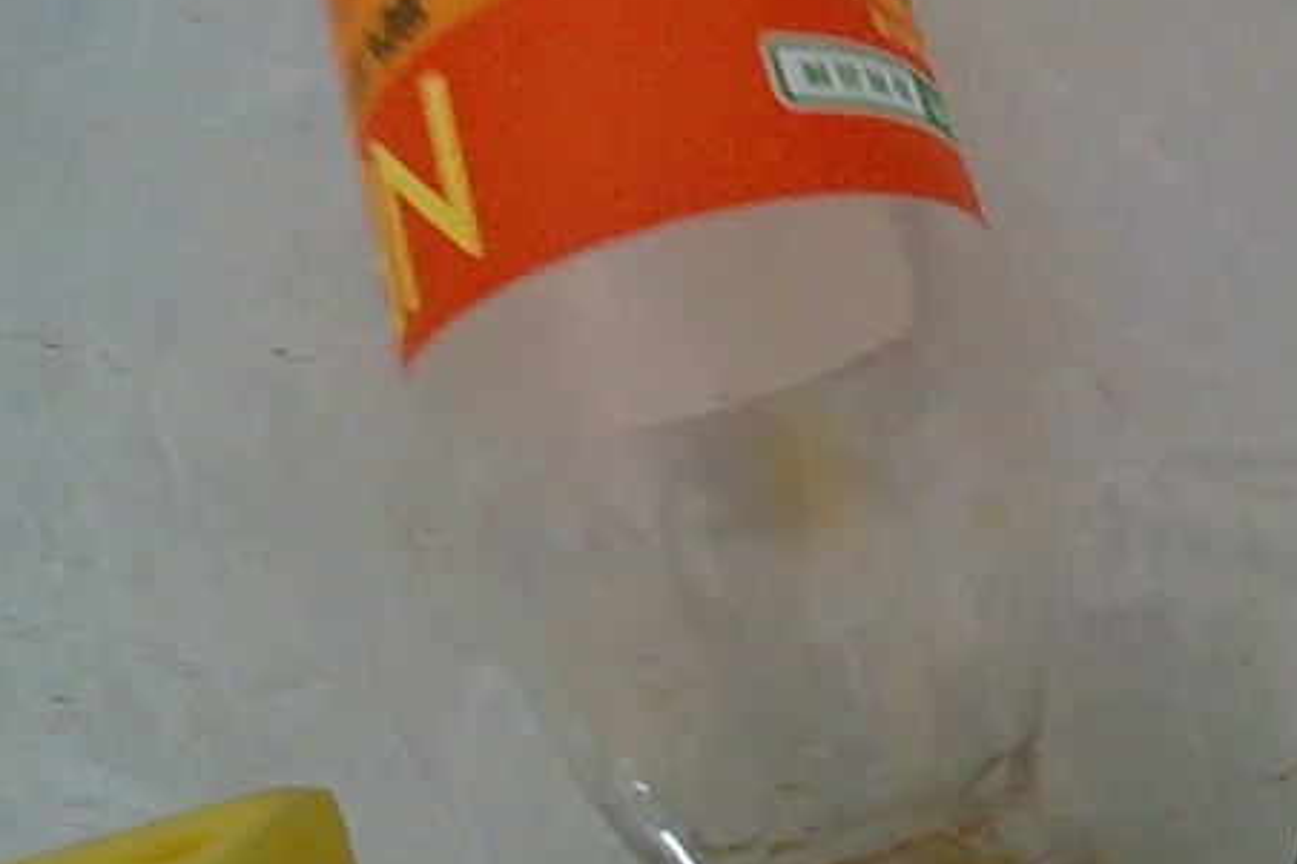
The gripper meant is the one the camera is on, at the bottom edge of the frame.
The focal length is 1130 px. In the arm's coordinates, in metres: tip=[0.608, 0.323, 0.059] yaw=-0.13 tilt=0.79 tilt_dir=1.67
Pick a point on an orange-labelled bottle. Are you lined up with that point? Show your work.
Orange-labelled bottle: pixel (664, 271)
Spot straight below the gripper: (825, 842)
Error right in the picture ≈ -0.007 m
Error up in the picture ≈ 0.043 m
Picture right, in the arm's axes = (cos(yaw), sin(yaw)) = (cos(-0.13), sin(-0.13)) = (0.992, -0.130)
Picture up, in the arm's axes = (-sin(yaw), cos(yaw)) = (0.130, 0.992)
Move = error right × picture right + error up × picture up = -0.007 × (0.992, -0.130) + 0.043 × (0.130, 0.992) = (-0.001, 0.044) m
New position = tip + move = (0.608, 0.323) + (-0.001, 0.044) = (0.607, 0.367) m
Length of the move = √((-0.001)² + 0.044²) = 0.044 m
Lined up (within 0.02 m)? 0.044 ≥ 0.02, so no
